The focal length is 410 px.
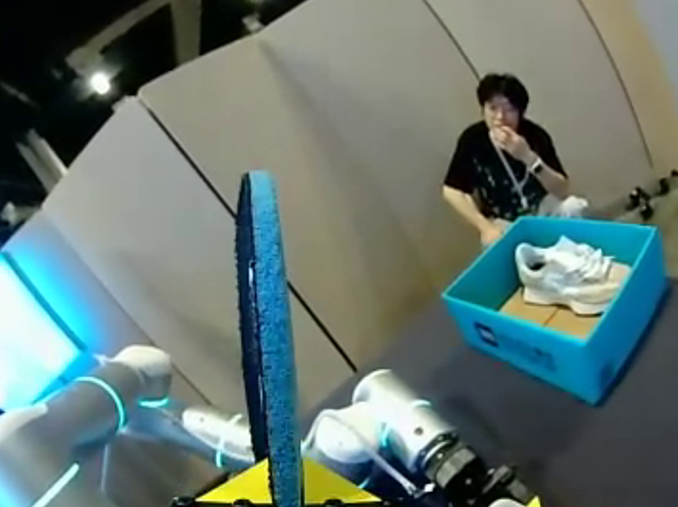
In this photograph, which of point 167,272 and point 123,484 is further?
point 123,484

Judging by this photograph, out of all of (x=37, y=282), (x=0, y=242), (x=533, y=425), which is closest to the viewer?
(x=533, y=425)

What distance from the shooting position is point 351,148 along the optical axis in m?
1.991

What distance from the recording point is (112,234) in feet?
5.385

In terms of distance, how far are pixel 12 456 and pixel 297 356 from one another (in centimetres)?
157.2

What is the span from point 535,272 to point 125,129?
1.555 metres

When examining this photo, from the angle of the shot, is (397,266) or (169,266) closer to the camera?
(169,266)

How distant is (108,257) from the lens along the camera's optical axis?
168.8 centimetres

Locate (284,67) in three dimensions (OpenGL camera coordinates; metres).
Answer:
(-0.243, 0.932, -1.849)

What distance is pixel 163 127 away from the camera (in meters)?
1.466

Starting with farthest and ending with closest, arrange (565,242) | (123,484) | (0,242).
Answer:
(0,242), (123,484), (565,242)

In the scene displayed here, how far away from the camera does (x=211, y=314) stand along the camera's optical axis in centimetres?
178.6

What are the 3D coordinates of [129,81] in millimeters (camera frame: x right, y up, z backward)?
(-2508, 2264, -4241)

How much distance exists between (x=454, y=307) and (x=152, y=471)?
6.762 ft

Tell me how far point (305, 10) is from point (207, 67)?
59.0 centimetres

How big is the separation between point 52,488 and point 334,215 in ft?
5.579

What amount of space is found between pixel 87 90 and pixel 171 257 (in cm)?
399.8

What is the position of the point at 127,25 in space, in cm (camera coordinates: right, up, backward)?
(-236.1, 283.7, -377.5)

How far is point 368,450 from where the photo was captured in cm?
52.6

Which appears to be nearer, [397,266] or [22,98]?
[397,266]

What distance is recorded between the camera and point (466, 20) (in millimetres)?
1766

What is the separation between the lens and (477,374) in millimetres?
764

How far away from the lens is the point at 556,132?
1.946 m
